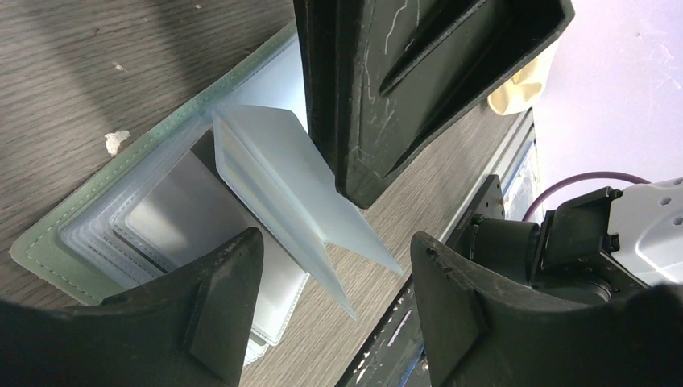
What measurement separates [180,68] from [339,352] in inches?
7.48

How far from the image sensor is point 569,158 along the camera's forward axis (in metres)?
0.57

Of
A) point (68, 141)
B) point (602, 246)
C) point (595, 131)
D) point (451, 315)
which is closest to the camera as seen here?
point (451, 315)

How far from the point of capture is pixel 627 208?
0.833ft

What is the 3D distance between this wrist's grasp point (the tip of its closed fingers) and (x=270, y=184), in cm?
3.6

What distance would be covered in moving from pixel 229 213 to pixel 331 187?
0.144ft

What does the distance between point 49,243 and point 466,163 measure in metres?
0.35

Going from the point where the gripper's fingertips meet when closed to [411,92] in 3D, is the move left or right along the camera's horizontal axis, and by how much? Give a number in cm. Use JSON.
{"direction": "right", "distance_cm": 2.3}

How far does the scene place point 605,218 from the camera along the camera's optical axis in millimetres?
265

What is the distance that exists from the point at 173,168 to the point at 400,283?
208 millimetres

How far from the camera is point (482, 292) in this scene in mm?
78

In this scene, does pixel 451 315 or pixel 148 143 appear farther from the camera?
pixel 148 143

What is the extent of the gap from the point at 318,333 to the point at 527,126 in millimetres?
494

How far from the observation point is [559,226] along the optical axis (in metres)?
0.30

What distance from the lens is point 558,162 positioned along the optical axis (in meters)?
0.59

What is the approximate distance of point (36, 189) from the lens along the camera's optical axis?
111mm

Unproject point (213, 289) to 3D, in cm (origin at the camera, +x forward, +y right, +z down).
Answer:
(9.0, -3.3, 2.4)

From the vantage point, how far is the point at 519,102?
375mm

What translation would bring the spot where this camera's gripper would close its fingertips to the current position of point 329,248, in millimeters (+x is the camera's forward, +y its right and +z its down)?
(67, -5, 15)

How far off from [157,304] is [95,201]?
7.3cm

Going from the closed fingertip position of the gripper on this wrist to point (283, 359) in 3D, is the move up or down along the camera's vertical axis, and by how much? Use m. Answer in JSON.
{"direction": "down", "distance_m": 0.073}

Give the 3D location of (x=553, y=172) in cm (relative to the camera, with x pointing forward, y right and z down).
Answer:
(60.0, 36.9, -4.1)

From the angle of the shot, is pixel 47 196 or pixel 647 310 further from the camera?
pixel 47 196

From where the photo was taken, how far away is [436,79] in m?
0.10

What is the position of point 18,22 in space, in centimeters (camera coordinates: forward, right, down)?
(10.6, -9.9, -5.3)

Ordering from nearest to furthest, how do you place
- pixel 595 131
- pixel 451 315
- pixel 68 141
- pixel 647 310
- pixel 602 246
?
pixel 647 310 < pixel 451 315 < pixel 68 141 < pixel 602 246 < pixel 595 131

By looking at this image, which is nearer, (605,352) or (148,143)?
(605,352)
